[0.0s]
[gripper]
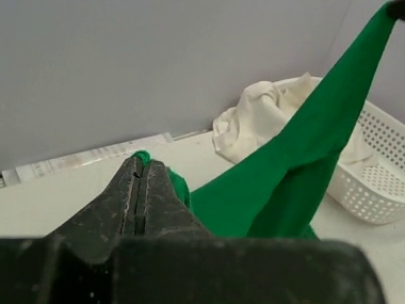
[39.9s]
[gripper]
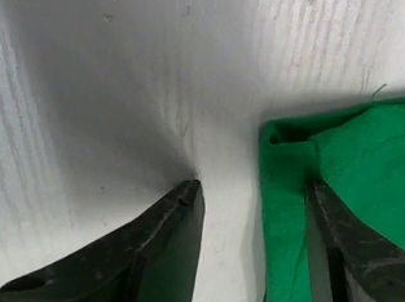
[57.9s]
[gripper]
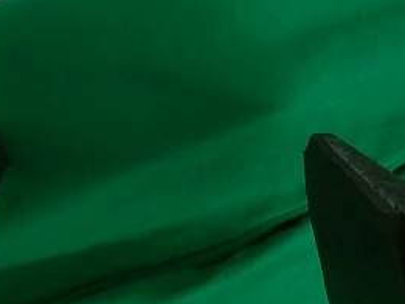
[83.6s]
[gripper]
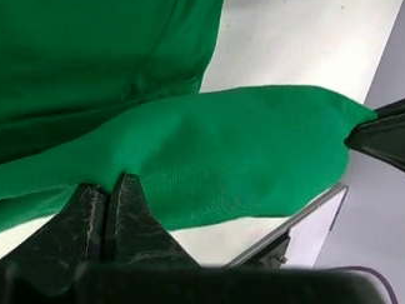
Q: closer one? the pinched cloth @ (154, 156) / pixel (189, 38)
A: The pinched cloth @ (154, 156).
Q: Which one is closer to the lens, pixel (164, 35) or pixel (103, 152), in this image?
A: Pixel (103, 152).
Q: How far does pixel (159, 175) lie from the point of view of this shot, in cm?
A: About 16.6 cm.
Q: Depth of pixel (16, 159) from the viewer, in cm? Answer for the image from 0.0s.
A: About 66.1 cm.
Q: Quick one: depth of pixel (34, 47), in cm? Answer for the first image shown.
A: About 55.4 cm.
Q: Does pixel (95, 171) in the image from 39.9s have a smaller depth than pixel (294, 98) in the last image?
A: Yes.
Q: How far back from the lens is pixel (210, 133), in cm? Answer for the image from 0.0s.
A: About 84.9 cm.
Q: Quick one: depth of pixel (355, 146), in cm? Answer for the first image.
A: About 83.9 cm.
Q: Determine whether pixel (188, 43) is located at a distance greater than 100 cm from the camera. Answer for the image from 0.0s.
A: No.
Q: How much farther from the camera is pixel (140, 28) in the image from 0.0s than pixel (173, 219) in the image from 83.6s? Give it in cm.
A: 46.4 cm.
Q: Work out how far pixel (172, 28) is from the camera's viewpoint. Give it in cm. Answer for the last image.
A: About 29.3 cm.
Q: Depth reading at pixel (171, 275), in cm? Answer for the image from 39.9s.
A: About 11.3 cm.
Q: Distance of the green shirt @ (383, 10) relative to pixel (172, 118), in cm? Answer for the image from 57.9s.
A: About 6.4 cm.
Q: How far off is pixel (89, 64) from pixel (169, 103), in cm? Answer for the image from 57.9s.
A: About 2.4 cm.
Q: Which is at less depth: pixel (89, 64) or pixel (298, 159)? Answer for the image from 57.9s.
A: Pixel (89, 64).
